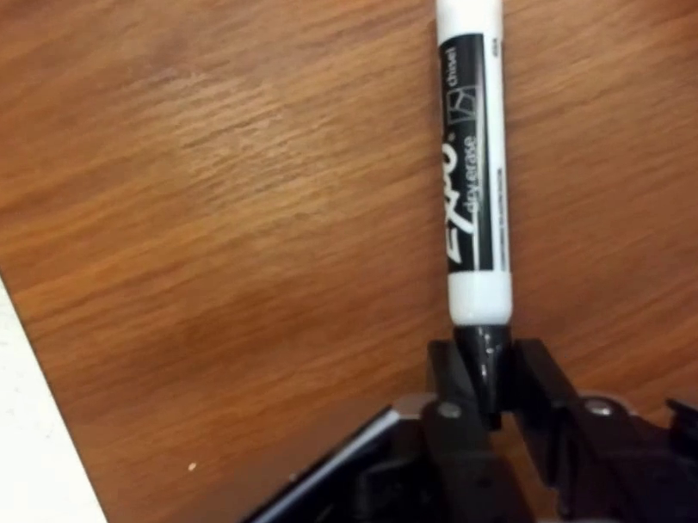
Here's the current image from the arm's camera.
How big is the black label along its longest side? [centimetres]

6.0 cm.

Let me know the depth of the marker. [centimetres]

16.2 cm.

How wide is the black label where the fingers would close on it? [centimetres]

1.1 cm.

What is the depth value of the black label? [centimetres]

16.3 cm.

